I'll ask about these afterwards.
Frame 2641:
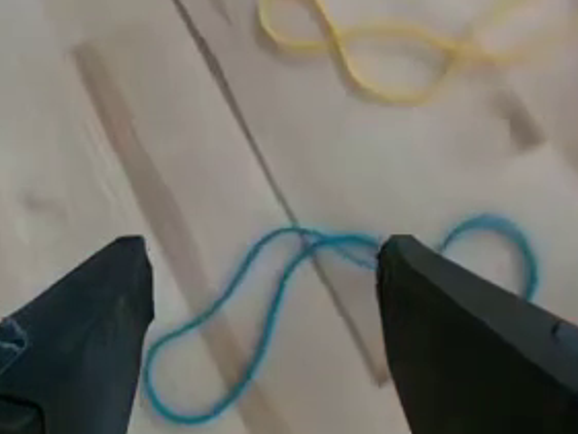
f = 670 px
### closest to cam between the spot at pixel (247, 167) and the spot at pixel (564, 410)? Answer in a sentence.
Checking the spot at pixel (247, 167) against the spot at pixel (564, 410), the one with less depth is the spot at pixel (564, 410).

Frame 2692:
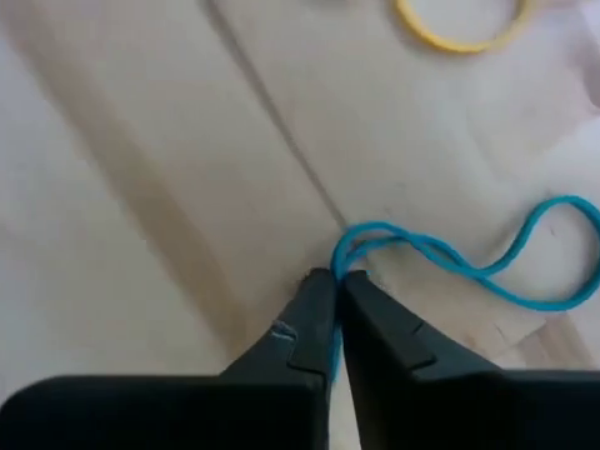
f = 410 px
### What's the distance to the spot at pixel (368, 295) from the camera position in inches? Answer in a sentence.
The z-distance from the camera to the spot at pixel (368, 295) is 3.5in.

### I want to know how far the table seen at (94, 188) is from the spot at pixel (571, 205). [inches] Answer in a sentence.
Measured in 3D, the distance from the table seen at (94, 188) to the spot at pixel (571, 205) is 5.2in.

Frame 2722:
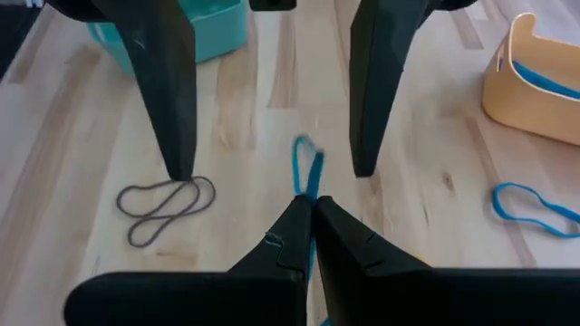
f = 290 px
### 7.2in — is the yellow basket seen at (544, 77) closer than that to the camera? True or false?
False.

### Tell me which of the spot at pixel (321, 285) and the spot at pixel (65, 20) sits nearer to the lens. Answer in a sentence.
Comparing the spot at pixel (321, 285) and the spot at pixel (65, 20), the smaller distance from the camera belongs to the spot at pixel (321, 285).

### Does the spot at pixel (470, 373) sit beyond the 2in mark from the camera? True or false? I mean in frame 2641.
True.

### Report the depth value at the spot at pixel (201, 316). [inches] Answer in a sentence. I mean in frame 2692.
The spot at pixel (201, 316) is at a depth of 4.4in.

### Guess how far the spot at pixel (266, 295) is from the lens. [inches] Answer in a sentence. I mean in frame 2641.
The depth of the spot at pixel (266, 295) is 8.9in.

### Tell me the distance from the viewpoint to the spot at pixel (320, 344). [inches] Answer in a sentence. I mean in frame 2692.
The estimated depth of the spot at pixel (320, 344) from the camera is 2.6in.

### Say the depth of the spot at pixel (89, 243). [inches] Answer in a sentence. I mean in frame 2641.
In camera coordinates, the spot at pixel (89, 243) has a depth of 9.0in.

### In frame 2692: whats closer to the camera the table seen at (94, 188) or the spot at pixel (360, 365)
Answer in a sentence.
Checking the table seen at (94, 188) against the spot at pixel (360, 365), the one with less depth is the spot at pixel (360, 365).

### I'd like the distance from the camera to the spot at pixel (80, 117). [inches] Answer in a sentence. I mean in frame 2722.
The depth of the spot at pixel (80, 117) is 11.5in.

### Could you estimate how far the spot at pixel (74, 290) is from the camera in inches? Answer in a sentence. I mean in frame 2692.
The distance from the camera to the spot at pixel (74, 290) comes out to 4.2in.

